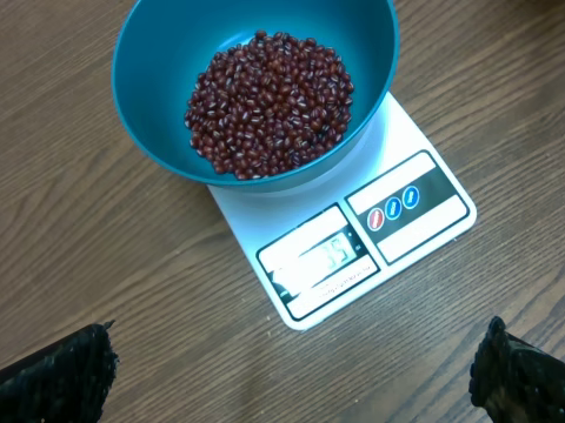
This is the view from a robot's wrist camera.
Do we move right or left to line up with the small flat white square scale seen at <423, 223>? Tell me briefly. Right.
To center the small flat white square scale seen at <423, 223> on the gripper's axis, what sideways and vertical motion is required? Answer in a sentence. The gripper should go 8.4 cm to the right and 4.9 cm down.
